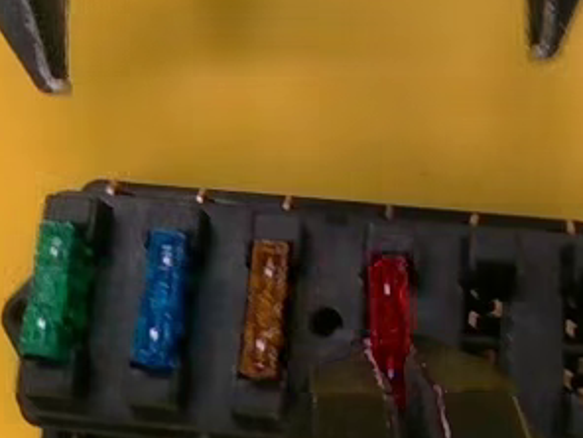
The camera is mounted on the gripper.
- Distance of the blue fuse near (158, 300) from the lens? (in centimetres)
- Approx. 11.6 cm
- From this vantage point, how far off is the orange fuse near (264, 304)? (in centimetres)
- Approx. 11.7 cm
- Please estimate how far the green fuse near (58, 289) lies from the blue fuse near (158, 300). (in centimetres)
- Approx. 1.5 cm
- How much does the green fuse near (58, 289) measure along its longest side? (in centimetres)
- Approx. 2.2 cm
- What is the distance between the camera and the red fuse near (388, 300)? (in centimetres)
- Approx. 11.2 cm
